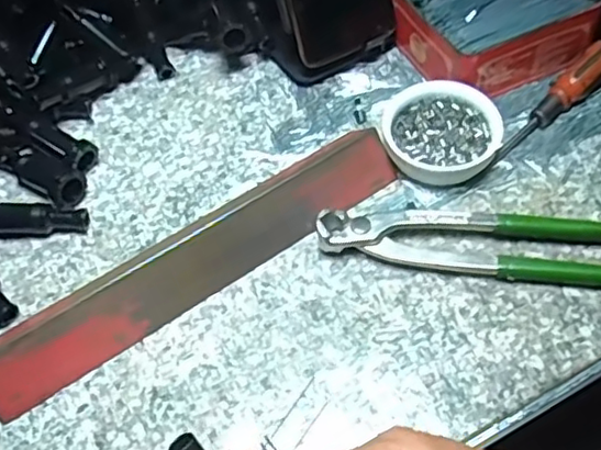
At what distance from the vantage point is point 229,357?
14.54 inches

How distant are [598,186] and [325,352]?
8.03 inches

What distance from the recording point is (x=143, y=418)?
13.88 inches

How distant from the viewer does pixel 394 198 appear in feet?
1.40

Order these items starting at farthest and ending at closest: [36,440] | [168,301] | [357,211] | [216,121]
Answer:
[216,121] > [357,211] > [168,301] > [36,440]

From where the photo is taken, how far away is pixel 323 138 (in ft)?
1.51

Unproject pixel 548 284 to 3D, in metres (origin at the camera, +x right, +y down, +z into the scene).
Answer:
(0.140, 0.034, 0.382)

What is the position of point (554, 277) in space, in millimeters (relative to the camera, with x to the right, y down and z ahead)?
(141, 29, 376)

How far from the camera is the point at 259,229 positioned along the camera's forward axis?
0.40 metres

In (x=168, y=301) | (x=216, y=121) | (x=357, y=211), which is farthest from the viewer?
(x=216, y=121)

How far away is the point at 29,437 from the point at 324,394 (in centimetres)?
15.0

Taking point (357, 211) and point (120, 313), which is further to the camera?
point (357, 211)

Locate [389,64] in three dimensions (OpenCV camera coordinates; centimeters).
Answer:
(6.5, -11.7, 49.9)

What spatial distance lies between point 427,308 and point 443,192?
8.4 cm

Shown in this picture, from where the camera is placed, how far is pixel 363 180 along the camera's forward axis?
423 mm

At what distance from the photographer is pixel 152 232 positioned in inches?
16.62

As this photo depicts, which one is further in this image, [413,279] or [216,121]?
[216,121]

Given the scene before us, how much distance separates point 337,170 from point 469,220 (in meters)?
0.08

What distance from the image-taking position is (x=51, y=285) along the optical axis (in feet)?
1.32

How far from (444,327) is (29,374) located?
21.8 cm

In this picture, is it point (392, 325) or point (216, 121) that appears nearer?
point (392, 325)

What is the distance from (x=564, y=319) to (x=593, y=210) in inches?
3.21

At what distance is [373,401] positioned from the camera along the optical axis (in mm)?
351
